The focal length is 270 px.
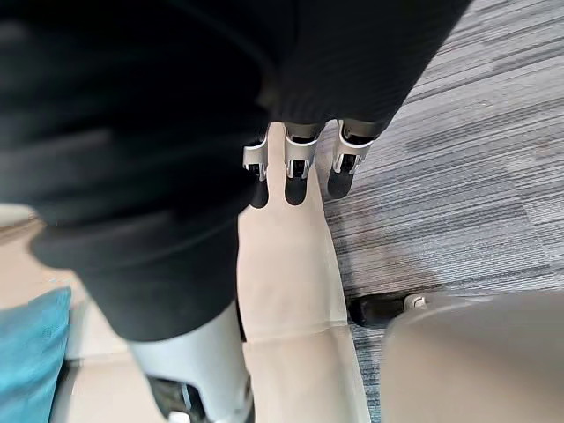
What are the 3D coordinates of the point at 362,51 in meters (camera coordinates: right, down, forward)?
(0.019, -0.038, 0.058)

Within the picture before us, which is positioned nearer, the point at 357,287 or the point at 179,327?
the point at 179,327

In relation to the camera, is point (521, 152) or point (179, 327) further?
point (521, 152)

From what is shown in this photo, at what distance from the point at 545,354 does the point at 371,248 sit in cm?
40.2

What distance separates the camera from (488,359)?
0.604 feet

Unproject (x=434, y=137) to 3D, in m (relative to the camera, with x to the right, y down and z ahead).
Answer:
(0.342, -0.181, 0.565)

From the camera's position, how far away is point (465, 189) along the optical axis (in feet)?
1.70

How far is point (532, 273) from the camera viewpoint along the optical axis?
17.85 inches

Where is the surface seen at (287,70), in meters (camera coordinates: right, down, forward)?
(0.003, -0.035, 0.061)

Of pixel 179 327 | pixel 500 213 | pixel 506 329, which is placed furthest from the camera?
pixel 500 213

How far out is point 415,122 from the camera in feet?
1.93

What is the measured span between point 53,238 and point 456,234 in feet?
1.97

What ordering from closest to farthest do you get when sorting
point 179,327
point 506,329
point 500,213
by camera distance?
point 179,327 < point 506,329 < point 500,213

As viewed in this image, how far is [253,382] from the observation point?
0.746 ft

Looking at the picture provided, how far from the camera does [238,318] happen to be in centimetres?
7.6

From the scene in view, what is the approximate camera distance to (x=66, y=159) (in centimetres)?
4.2

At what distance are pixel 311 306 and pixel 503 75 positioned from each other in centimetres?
64.3

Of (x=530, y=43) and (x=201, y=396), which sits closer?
(x=201, y=396)

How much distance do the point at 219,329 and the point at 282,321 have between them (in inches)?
7.86

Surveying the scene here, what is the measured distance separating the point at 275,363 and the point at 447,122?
59.6cm

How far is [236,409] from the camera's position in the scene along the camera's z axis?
7.9 centimetres

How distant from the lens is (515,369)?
17.1 centimetres

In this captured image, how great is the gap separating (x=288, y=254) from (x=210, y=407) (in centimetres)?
22.6
